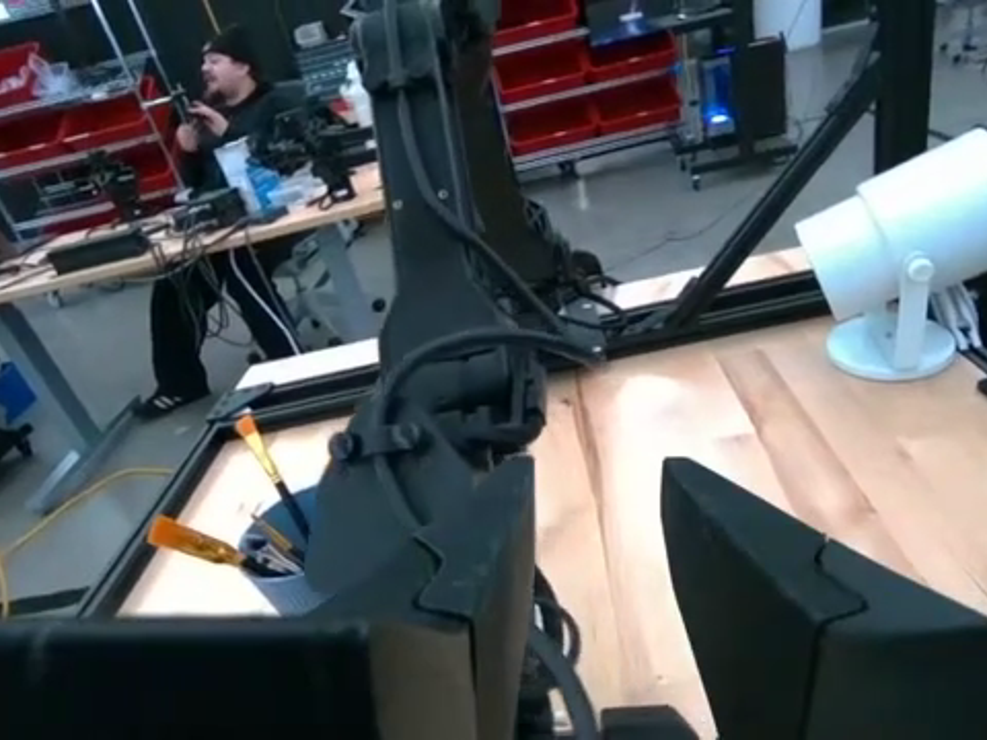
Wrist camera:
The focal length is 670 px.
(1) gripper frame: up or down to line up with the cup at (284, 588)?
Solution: Go down.
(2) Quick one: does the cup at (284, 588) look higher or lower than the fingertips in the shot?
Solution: In the shot, the cup at (284, 588) appears lower than the fingertips.
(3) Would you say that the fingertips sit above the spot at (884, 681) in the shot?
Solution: Yes.
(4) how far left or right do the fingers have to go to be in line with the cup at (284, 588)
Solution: From here, 15.0 centimetres left.
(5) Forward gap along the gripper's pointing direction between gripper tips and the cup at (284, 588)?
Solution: It's 20.3 centimetres.
